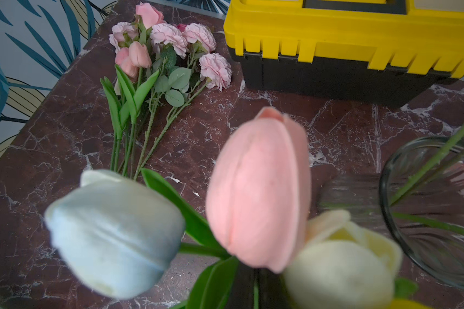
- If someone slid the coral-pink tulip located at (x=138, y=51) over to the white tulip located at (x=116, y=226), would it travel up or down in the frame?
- down
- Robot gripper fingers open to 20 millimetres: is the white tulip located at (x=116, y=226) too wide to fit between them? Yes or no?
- yes
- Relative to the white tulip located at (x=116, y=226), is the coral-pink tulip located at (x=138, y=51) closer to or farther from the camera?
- farther
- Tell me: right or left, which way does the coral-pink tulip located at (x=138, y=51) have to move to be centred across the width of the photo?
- right
